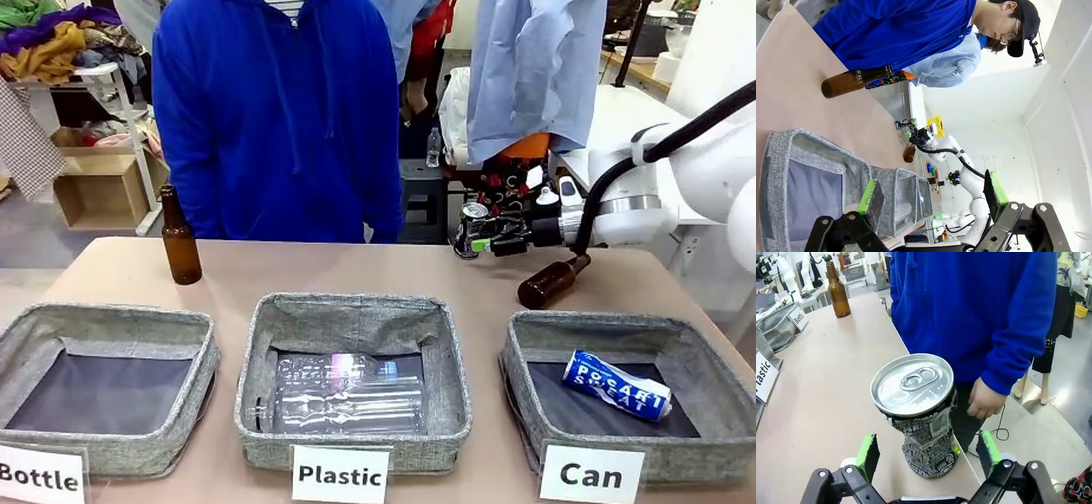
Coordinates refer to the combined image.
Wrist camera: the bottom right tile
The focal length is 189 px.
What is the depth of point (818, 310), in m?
0.700
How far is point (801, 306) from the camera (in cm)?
164.1
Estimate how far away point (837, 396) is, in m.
0.277
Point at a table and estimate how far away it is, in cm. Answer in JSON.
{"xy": [825, 384], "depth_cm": 30.5}
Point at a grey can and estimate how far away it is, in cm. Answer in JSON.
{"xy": [920, 415], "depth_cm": 9.8}
